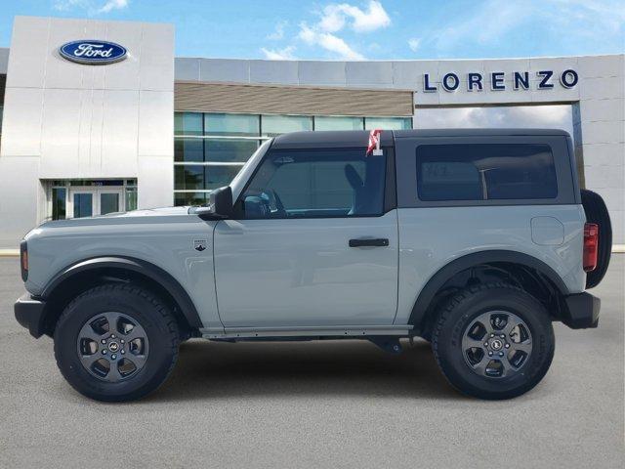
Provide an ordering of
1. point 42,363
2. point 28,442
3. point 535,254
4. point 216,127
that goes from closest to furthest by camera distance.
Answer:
point 28,442
point 535,254
point 42,363
point 216,127

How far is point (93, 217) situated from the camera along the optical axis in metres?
4.30

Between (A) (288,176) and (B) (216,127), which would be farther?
(B) (216,127)

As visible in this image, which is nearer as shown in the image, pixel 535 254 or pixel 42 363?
pixel 535 254

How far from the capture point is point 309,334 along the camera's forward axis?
13.6 feet

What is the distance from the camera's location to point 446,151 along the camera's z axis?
422 cm

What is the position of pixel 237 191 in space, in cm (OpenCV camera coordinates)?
(-56, -33, 418)

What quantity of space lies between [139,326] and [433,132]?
2659 millimetres

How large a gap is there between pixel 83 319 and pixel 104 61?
2164cm

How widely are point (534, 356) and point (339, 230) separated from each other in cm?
170

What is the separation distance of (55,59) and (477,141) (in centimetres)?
2341

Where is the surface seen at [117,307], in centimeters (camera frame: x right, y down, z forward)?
(-142, 53, 402)

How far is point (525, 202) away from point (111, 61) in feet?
73.8

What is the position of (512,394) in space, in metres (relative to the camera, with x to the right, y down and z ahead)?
(1.47, 1.18, 4.08)

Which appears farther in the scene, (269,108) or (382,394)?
(269,108)

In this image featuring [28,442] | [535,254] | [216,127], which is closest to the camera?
[28,442]

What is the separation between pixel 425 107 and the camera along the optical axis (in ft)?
100

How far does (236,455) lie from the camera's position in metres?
3.13

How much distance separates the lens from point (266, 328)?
413 cm

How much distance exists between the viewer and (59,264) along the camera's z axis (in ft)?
13.5

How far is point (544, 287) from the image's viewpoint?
438 centimetres

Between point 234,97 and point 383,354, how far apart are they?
68.0ft

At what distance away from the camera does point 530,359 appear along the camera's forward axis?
4059 millimetres
